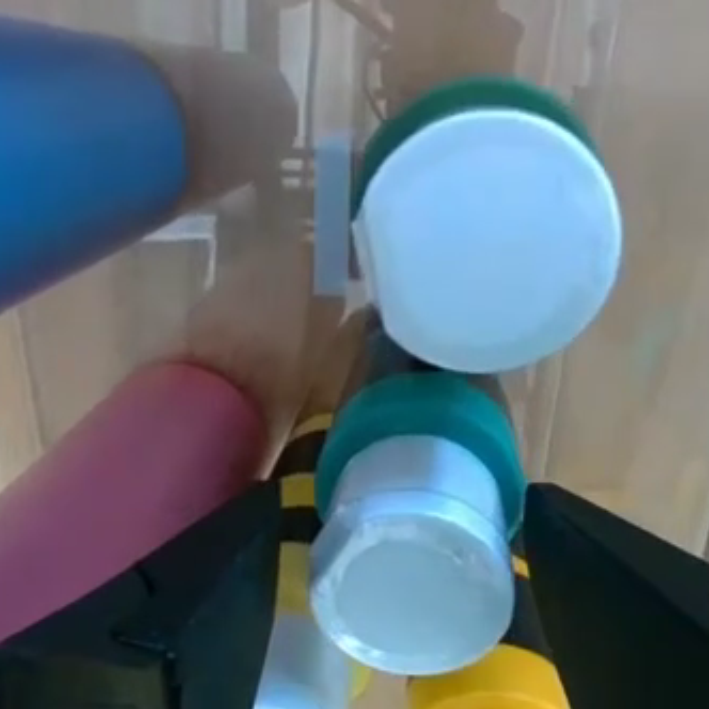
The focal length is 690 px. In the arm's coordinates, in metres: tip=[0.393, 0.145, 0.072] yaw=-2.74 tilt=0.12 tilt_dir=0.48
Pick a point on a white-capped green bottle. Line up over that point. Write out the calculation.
White-capped green bottle: pixel (413, 577)
Spot straight below the gripper: (401, 511)
Offset right in the picture: about 0.002 m
Offset up in the picture: about 0.005 m (measured parallel to the ground, though from here the point appears below the landing spot)
Picture right, in the arm's axes = (cos(yaw), sin(yaw)) = (cos(-2.74), sin(-2.74)) = (-0.920, -0.391)
Picture up, in the arm's axes = (-sin(yaw), cos(yaw)) = (0.391, -0.920)
Move = offset right * picture right + offset up * picture up = 0.002 * (-0.920, -0.391) + 0.005 * (0.391, -0.920) = (0.000, -0.005) m
Target = tip + move = (0.393, 0.145) + (0.000, -0.005) = (0.393, 0.140) m
Length of the move = sqrt(0.000^2 + (-0.005)^2) = 0.005 m
Already lined up (within 0.02 m)? 0.005 < 0.02, so yes
